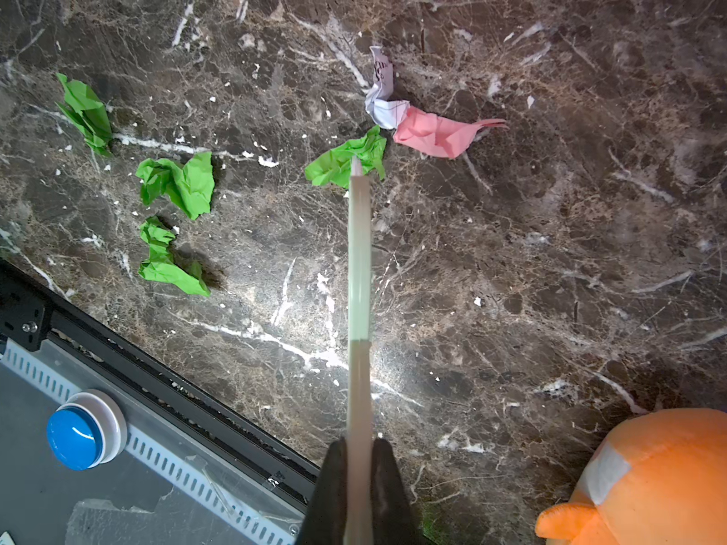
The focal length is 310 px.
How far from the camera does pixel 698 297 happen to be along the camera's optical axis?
24.7 cm

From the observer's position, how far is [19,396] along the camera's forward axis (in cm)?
39.1

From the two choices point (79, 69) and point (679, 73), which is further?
point (79, 69)

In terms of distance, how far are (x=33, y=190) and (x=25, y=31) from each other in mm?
158

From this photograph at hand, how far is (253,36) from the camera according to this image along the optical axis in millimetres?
287

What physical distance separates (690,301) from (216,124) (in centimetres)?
43.8

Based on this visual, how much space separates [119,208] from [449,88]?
1.175ft

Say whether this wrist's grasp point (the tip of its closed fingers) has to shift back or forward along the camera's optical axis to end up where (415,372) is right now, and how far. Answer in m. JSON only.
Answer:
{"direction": "forward", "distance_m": 0.203}

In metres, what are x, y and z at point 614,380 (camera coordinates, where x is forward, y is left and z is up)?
(0.264, -0.214, -0.087)

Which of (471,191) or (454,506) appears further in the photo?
(454,506)

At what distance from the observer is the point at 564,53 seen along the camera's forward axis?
0.808ft

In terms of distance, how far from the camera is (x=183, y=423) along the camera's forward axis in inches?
13.83

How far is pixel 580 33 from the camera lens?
24.3cm

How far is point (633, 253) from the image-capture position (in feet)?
0.826

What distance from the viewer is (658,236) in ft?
0.813

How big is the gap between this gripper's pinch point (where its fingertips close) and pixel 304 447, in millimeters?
272

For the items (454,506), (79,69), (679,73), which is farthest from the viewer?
(79,69)

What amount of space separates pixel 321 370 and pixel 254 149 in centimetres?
21.7

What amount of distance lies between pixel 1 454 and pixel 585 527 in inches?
27.86

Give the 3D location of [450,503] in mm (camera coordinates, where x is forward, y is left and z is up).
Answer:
(303, -87, -218)

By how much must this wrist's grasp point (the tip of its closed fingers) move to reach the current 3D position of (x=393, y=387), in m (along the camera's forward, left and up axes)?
(0.208, -0.033, -0.054)

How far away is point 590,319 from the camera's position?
26.3 centimetres

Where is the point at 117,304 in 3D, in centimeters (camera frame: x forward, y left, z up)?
(34.9, 28.9, -3.5)

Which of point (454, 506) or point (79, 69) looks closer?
point (454, 506)

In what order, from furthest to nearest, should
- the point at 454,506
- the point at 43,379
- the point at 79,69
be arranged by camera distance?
1. the point at 43,379
2. the point at 79,69
3. the point at 454,506

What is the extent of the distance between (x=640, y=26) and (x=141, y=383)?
1.860 ft

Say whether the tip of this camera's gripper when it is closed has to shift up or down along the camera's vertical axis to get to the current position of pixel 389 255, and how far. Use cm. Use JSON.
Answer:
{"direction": "up", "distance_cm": 6.8}
